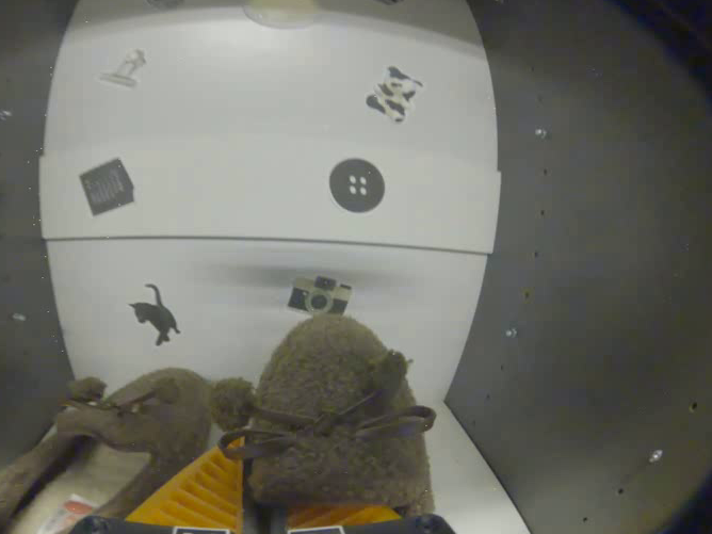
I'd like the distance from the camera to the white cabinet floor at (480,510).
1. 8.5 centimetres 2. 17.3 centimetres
2
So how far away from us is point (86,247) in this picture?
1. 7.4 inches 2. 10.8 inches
1
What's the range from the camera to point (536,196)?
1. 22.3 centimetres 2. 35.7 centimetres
1
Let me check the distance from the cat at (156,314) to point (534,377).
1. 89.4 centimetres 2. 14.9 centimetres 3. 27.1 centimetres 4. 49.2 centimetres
3
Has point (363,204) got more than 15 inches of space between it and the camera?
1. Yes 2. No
2
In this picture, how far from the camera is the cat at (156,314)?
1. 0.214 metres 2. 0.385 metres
1
